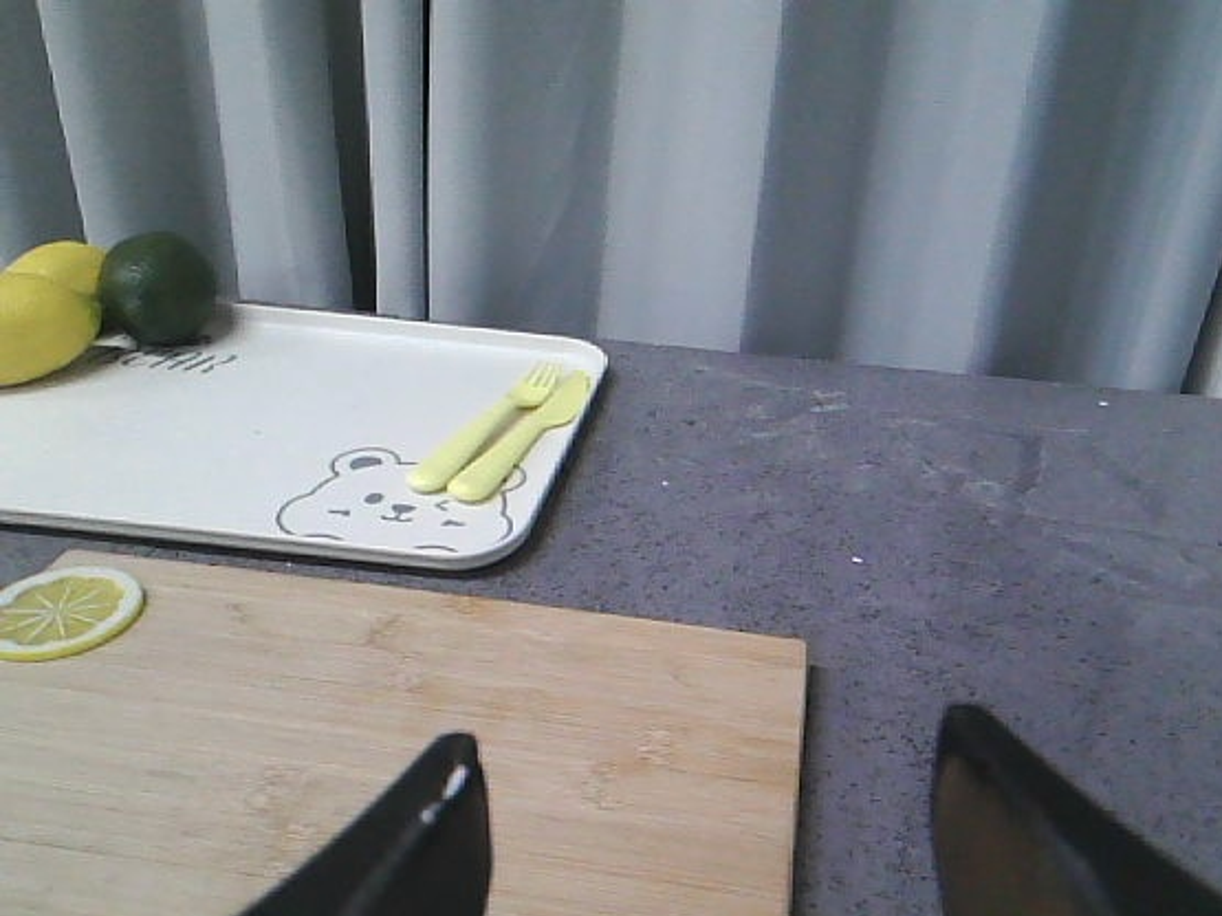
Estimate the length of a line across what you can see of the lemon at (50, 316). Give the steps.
True size ≈ 5.3 cm
Opposite edges: (50, 280), (50, 373)
Size in the image = 373 - 280 = 93 px
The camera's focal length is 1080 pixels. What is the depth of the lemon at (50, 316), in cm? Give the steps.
Distance from the camera = focal length * true size / size in the image = 1080 * 5.3 / 93 = 61.5 cm
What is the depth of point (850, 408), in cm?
69.0
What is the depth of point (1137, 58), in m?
0.66
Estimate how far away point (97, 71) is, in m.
0.72
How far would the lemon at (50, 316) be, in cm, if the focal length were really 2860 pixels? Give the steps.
Distance from the camera = focal length * true size / size in the image = 2860 * 5.3 / 93 = 163.0 cm
